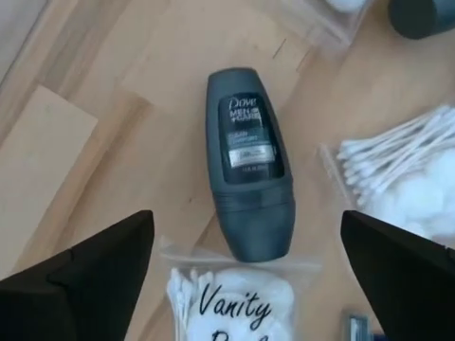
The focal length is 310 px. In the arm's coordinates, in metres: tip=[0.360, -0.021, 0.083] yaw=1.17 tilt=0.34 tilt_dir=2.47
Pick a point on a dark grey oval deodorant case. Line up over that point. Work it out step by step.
Dark grey oval deodorant case: pixel (248, 165)
Spot straight below the gripper: (233, 208)
Gap right in the image ~ 0.008 m
Gap up in the image ~ 0.022 m
Image right, in the arm's axes = (cos(yaw), sin(yaw)) = (cos(1.17), sin(1.17)) = (0.390, 0.921)
Image up, in the arm's axes = (-sin(yaw), cos(yaw)) = (-0.921, 0.390)
Move = gap right * image right + gap up * image up = 0.008 * (0.390, 0.921) + 0.022 * (-0.921, 0.390) = (-0.017, 0.016) m
Target = tip + move = (0.360, -0.021) + (-0.017, 0.016) = (0.343, -0.005) m
Length of the move = sqrt((-0.017)**2 + 0.016**2) = 0.023 m
Lined up to begin with (within 0.02 m)? 0.023 >= 0.02, so no
